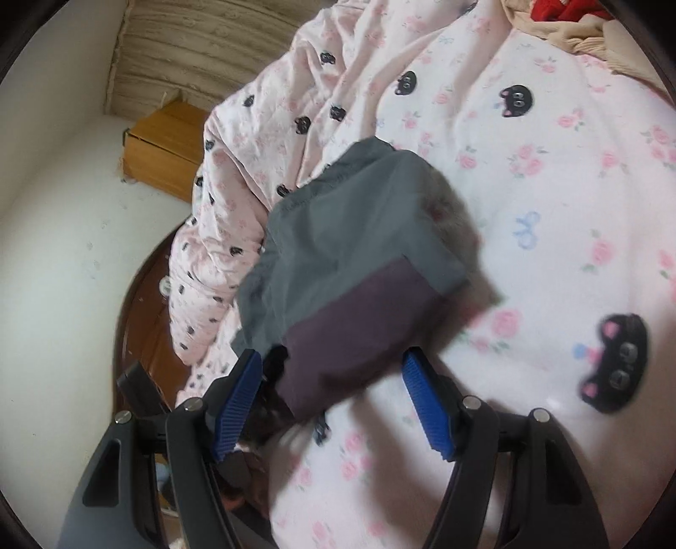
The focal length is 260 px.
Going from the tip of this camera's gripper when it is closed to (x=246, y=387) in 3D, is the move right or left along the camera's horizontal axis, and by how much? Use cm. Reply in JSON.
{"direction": "left", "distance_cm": 3.5}

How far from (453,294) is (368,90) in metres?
0.258

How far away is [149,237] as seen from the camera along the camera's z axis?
1.488m

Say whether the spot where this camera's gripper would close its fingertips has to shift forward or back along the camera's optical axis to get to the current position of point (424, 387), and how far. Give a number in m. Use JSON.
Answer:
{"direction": "back", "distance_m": 0.043}

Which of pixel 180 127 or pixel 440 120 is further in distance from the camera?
pixel 180 127

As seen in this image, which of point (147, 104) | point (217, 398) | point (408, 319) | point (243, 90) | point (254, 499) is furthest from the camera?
point (147, 104)

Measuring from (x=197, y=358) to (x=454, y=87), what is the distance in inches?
41.98

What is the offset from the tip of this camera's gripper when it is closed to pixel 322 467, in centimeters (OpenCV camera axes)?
(-0.6, 7.7, 0.5)

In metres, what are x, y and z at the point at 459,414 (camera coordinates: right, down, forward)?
(0.041, 0.041, 0.068)

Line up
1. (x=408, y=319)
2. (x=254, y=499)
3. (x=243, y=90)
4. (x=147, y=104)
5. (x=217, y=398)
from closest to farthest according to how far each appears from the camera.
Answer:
(x=217, y=398)
(x=408, y=319)
(x=254, y=499)
(x=243, y=90)
(x=147, y=104)

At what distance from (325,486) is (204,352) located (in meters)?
0.905

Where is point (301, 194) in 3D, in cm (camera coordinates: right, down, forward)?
(-2.6, -8.1, 22.0)

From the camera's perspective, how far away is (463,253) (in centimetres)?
12.4

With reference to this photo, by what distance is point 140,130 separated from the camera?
123.0cm

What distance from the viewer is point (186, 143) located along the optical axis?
4.723 ft

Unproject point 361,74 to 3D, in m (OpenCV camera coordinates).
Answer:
(0.041, -0.281, 0.261)

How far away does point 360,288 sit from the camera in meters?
0.118

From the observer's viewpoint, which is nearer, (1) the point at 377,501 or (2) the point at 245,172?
(1) the point at 377,501

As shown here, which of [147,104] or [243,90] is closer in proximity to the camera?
[243,90]

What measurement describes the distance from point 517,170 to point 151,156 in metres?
2.041

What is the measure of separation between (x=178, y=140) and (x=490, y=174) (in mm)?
1979

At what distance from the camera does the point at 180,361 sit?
1276 millimetres

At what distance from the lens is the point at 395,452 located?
100mm

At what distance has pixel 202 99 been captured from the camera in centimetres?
156.1

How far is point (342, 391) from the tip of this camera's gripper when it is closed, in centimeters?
2.3

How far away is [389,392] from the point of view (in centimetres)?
12.1

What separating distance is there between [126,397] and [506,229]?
0.865 ft
